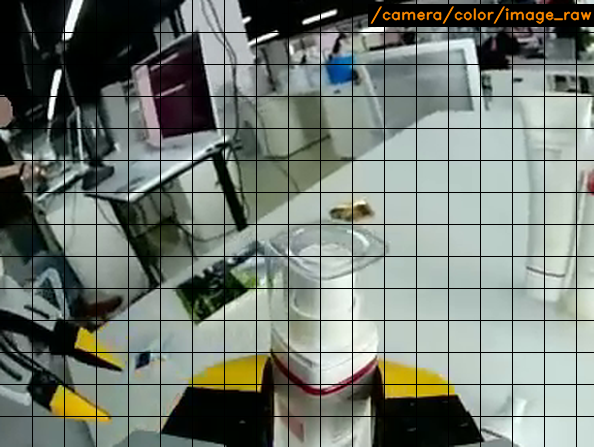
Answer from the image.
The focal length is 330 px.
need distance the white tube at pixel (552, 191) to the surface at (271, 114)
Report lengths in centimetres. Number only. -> 360.9
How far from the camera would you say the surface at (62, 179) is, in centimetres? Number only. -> 107.3
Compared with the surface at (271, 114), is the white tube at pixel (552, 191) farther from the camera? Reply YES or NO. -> NO
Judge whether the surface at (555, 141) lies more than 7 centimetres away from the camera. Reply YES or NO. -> YES
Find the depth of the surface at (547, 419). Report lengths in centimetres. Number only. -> 15.1
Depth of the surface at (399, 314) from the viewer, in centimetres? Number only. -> 29.6
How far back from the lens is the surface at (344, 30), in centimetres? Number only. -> 491.5
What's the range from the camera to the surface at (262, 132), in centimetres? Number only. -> 381.5
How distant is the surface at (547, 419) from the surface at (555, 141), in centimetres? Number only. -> 19.8
